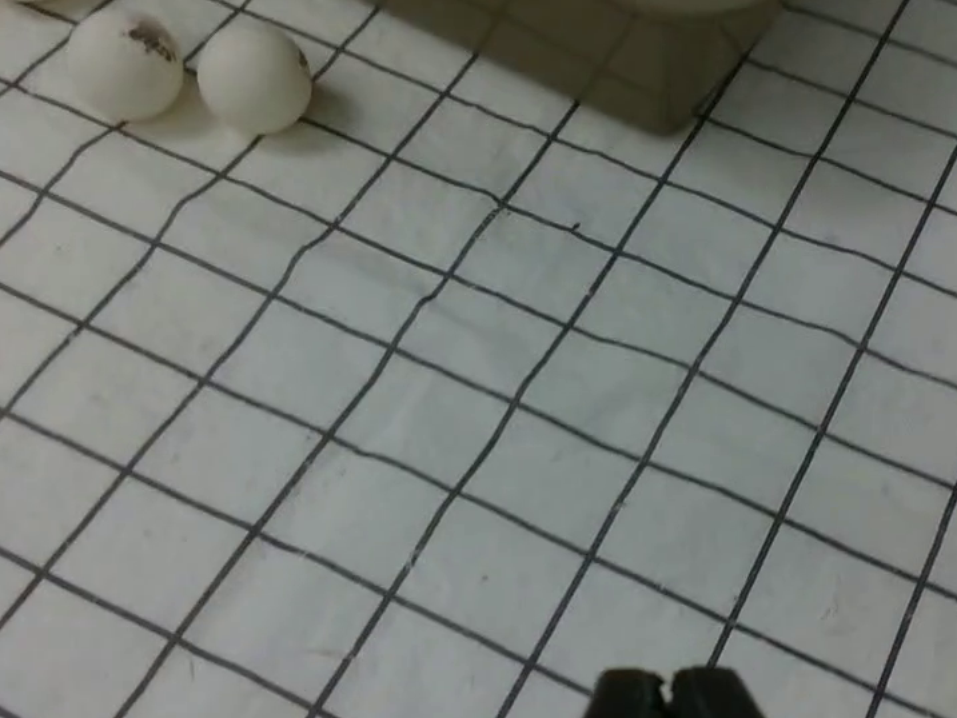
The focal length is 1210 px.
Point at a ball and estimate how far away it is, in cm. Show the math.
Position in the image: (256, 79)
Opposite edges: (217, 115), (292, 40)
Span in pixels = √((292 − 217)² + (115 − 40)²) = 106 px
Real span ≈ 3.9 cm
Distance = focal length × real span ÷ span in pixels = 1210 × 3.9 ÷ 106 = 44.5 cm
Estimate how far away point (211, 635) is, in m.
0.36
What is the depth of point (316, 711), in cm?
35.3
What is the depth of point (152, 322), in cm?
42.4
